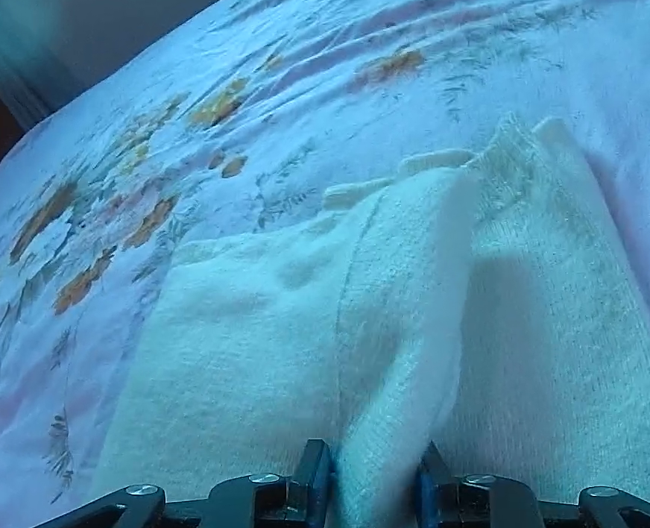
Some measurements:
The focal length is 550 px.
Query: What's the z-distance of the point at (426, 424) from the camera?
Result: 127 millimeters
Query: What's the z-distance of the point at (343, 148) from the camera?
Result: 313 millimeters
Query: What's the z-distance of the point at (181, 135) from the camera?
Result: 494 millimeters
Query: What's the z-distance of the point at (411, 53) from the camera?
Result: 356 millimeters
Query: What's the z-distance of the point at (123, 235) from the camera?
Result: 408 millimeters
